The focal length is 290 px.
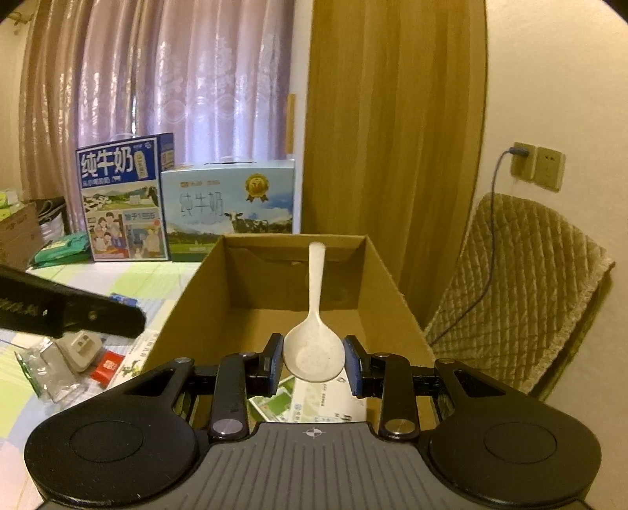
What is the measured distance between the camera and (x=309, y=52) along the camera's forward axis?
542 millimetres

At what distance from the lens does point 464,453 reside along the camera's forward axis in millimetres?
44

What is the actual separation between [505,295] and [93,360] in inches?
30.78

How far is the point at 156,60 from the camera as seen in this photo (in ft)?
3.484

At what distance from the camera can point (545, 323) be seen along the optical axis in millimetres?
426

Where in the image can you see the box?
[196,306]

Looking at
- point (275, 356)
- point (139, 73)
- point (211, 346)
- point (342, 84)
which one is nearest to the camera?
point (275, 356)

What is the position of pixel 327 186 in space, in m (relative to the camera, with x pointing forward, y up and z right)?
(0.699, 0.209, 0.036)

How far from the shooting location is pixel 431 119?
25.39 inches

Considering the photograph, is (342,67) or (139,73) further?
(139,73)

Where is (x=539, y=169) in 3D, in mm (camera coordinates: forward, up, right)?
(488, 233, 513)

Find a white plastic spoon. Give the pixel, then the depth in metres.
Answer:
[316,345], 0.145 metres

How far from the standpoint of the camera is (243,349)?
384mm

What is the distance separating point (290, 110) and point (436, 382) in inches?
40.93

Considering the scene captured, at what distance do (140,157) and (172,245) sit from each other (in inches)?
7.96

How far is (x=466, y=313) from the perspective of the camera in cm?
68.6

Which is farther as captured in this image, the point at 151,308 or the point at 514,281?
the point at 514,281

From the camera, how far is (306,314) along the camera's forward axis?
46.1cm

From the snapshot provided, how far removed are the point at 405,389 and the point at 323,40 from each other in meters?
0.732

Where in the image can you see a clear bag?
(53, 374)
